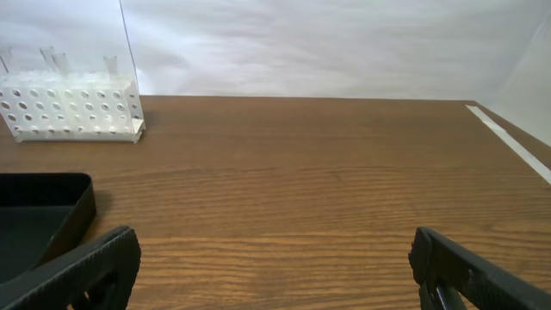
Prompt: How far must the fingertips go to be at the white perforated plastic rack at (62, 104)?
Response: 42.9 cm

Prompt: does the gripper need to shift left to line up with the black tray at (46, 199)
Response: yes

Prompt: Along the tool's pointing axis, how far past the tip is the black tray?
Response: 15.0 cm

